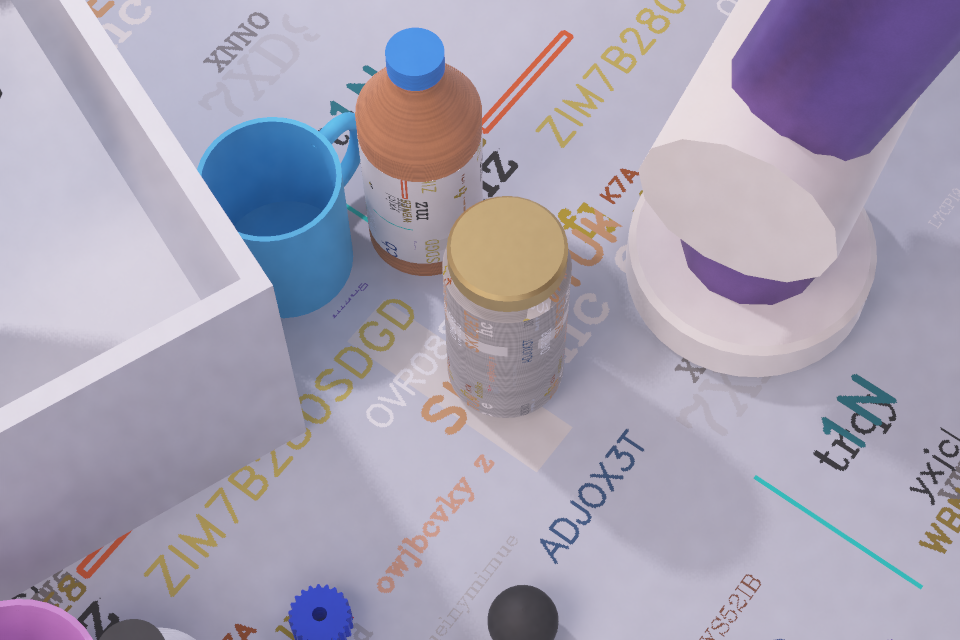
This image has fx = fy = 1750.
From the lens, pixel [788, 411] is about 97.7 cm away.
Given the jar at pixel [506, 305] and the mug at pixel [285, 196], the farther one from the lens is the mug.
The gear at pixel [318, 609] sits 91.0 cm from the camera.
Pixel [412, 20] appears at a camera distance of 110.3 cm.
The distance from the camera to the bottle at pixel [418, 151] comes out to 90.8 cm.
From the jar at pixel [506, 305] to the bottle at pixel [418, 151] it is 10.5 cm.
